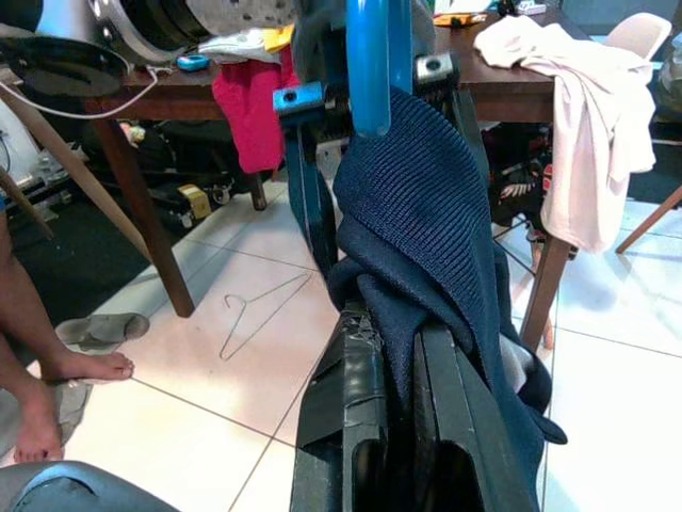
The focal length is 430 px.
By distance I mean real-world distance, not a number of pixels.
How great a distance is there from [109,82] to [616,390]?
3.475 feet

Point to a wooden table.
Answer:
(160, 97)

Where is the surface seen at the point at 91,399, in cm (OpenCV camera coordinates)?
(-64.1, 38.1, 109.8)

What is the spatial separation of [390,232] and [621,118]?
0.715 meters

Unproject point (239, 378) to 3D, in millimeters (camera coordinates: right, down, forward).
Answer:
(-254, 318, 1075)

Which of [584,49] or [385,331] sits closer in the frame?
[385,331]

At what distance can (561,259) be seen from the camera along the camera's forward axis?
803mm

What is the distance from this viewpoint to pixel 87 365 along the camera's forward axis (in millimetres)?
1142

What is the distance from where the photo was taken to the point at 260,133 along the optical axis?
2.570 feet

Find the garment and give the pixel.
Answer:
(425, 213)

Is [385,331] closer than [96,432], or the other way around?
[385,331]

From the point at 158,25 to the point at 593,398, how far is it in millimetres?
1019

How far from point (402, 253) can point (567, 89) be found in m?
0.706

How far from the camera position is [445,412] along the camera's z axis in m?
0.064

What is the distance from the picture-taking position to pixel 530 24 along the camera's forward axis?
780mm

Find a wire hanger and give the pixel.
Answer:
(256, 314)

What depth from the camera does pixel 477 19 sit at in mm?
1005

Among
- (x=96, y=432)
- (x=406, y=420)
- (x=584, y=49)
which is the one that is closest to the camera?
(x=406, y=420)

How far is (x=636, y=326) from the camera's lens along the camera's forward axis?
1029 millimetres

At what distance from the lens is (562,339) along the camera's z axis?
1025 mm
